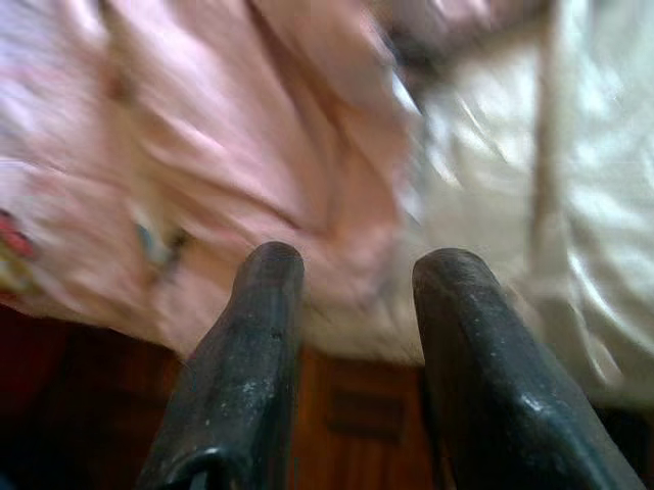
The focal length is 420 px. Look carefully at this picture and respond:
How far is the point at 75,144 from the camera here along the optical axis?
0.314m

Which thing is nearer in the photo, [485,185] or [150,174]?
[150,174]

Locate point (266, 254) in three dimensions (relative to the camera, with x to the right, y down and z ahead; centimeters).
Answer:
(-1.5, 0.2, 9.6)

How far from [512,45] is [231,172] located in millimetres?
231

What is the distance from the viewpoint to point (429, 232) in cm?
29.6

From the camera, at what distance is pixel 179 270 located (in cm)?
27.7

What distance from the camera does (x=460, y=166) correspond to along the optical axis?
29.8 cm

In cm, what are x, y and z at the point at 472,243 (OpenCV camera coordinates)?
(10.2, -0.1, 29.2)

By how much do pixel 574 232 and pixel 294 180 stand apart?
0.652 ft

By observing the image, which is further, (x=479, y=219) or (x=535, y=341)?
(x=479, y=219)

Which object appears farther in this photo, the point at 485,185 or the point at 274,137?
the point at 485,185

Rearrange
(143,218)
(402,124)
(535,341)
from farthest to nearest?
(143,218)
(402,124)
(535,341)

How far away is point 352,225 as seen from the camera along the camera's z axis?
10.62 inches

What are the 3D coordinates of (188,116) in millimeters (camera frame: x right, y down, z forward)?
(-80, -73, 231)

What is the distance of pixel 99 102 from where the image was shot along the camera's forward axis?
0.304 meters

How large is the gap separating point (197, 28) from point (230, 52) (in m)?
0.022

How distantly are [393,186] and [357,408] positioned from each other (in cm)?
67.9

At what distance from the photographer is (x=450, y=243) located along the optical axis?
0.294 m

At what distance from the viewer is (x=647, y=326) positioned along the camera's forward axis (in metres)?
0.284

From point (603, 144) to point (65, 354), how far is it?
96.7 centimetres

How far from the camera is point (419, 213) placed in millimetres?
298

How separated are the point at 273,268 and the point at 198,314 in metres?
0.210

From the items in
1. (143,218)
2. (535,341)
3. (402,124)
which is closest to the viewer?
(535,341)
